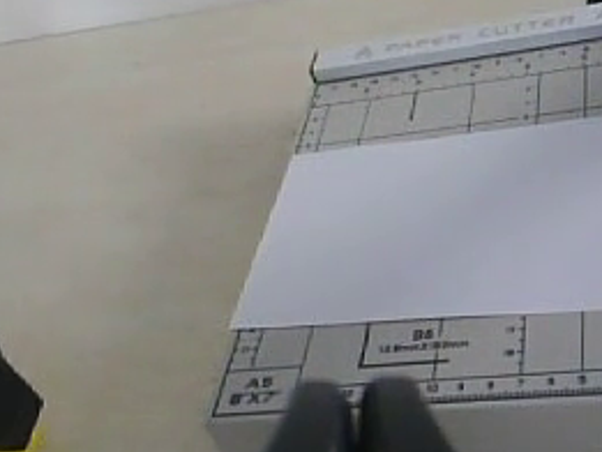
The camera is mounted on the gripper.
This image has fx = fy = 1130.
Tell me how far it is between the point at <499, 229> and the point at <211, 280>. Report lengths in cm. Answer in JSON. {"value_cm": 15.6}
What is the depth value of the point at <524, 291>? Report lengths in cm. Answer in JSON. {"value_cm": 40.4}
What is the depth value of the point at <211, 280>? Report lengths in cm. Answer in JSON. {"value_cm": 53.1}
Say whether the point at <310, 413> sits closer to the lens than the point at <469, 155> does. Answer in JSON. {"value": true}
